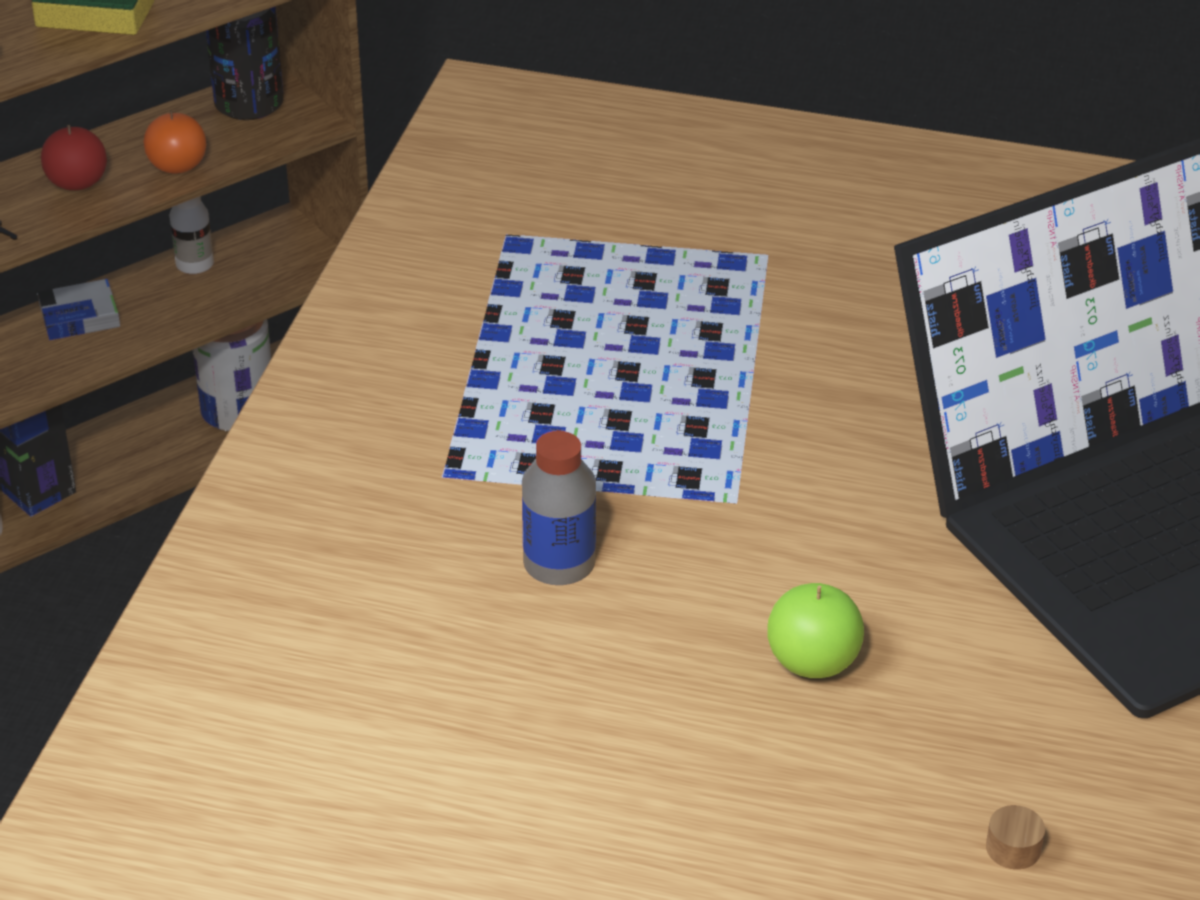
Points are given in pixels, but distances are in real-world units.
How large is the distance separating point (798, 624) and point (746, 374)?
1.050 ft

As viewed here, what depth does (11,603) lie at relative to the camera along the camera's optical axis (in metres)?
2.721

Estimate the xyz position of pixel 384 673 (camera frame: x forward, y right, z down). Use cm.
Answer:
(162.6, -14.0, 14.5)

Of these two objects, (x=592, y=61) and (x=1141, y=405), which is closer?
(x=1141, y=405)

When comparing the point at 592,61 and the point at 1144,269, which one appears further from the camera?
the point at 592,61

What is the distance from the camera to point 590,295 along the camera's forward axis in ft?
6.352

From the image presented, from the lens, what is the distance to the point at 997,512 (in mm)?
1729

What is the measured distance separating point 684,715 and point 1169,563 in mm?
357

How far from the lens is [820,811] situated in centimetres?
153.9

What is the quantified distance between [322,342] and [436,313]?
0.092 m

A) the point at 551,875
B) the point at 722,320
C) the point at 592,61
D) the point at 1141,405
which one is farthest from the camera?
the point at 592,61

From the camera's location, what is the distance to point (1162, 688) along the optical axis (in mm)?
1604

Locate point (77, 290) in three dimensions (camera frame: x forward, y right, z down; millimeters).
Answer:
(2781, -582, -178)

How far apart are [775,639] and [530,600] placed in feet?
0.582

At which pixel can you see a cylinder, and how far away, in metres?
(1015, 837), 1.498 metres

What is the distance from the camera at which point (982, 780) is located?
1.559 metres

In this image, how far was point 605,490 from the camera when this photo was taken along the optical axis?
1.763 m

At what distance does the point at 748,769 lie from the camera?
5.135 feet
